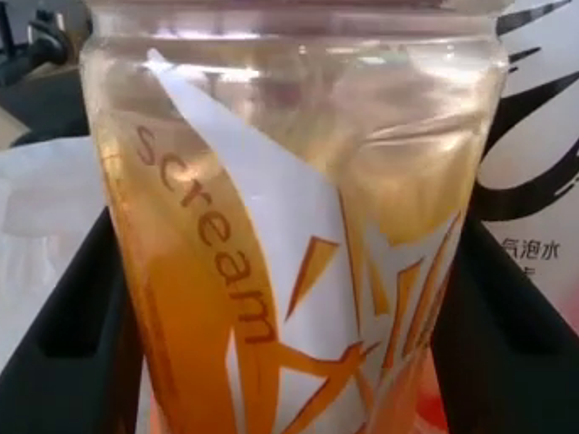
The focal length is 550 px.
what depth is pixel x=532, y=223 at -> about 13.1 cm
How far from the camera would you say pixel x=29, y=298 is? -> about 20.4 cm
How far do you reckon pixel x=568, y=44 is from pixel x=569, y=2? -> about 0.8 cm
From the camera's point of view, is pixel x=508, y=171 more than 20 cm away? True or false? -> false
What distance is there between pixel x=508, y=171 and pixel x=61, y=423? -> about 10.3 cm
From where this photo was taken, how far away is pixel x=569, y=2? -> about 11.0 cm
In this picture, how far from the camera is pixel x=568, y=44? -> about 11.3 cm
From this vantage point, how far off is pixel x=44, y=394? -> about 7.1 cm
